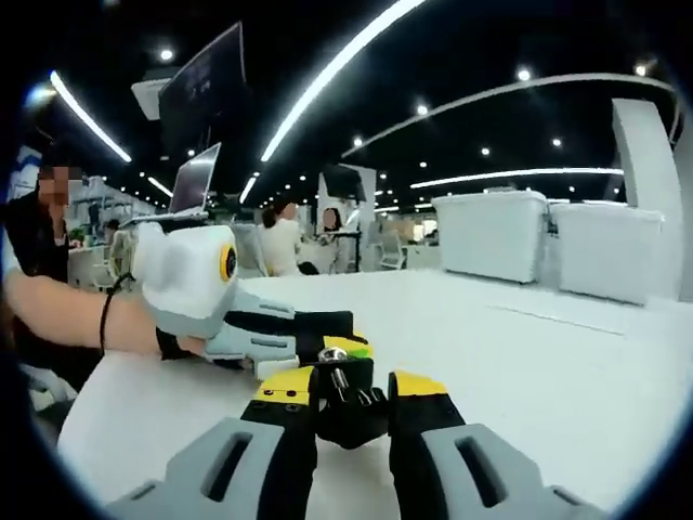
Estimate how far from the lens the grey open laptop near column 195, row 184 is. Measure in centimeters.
Depth: 60.7 centimeters.
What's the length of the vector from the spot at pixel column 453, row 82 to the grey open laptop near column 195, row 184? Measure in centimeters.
They're about 303.7 centimeters apart.
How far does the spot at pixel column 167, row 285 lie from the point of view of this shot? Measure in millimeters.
Around 99 millimeters.
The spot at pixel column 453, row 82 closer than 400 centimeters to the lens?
yes
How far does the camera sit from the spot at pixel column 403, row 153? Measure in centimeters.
The camera is 435.6 centimeters from the spot at pixel column 403, row 153.
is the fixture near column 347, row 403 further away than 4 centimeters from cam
yes
